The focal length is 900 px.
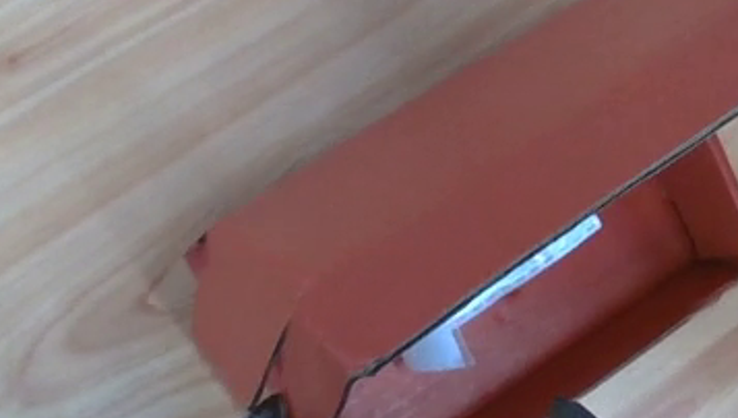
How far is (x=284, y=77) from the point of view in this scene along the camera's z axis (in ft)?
0.789

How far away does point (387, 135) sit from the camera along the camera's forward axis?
0.206 metres

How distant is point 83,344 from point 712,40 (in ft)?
0.537

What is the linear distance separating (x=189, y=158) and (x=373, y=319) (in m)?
0.129

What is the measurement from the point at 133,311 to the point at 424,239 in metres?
0.124

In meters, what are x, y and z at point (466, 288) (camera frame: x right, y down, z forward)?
(0.013, 0.010, 0.115)

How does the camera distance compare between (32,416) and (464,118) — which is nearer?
(464,118)

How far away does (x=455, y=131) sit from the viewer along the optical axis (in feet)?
0.568

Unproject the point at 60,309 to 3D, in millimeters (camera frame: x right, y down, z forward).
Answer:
(-76, 25, 226)

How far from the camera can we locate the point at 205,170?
9.26 inches

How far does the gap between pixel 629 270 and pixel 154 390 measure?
0.436 ft

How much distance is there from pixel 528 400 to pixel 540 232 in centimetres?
12.4

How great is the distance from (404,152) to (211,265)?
53 mm

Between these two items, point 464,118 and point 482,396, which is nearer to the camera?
point 464,118

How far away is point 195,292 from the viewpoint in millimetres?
232

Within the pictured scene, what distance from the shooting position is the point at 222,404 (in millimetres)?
231

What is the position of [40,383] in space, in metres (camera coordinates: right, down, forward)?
(-0.081, 0.044, 0.224)

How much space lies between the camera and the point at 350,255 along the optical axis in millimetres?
134

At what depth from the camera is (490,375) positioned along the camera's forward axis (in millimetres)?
238

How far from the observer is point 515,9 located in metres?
0.253
